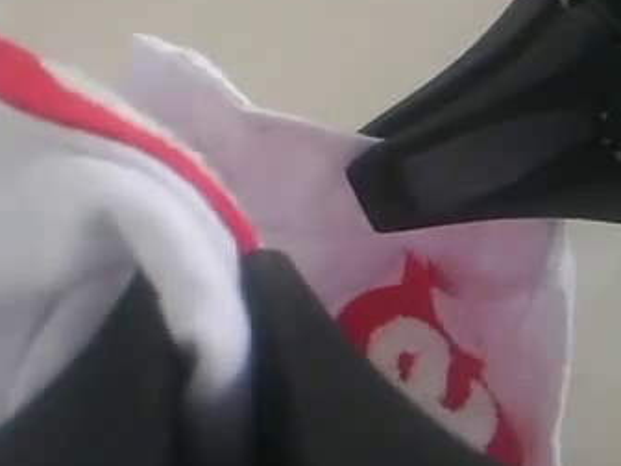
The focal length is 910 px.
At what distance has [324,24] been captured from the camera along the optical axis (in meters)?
0.570

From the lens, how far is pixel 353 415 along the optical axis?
3.30 inches

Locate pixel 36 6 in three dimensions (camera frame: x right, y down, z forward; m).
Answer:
(-0.178, -0.146, 0.565)

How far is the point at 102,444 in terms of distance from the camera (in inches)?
2.97

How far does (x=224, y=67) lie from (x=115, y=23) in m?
0.080

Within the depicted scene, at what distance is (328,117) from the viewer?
1.758 ft

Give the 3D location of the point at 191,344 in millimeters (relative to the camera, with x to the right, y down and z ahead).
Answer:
(-14, 13, 105)

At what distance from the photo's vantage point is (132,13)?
566mm

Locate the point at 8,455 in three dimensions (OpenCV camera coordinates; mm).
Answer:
(-24, 17, 72)

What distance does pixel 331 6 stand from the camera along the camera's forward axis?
57.7 centimetres

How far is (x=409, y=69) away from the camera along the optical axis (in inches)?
21.92

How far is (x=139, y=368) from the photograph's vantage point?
3.61 inches

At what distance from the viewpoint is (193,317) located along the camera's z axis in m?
0.107

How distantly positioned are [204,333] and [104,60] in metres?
0.472
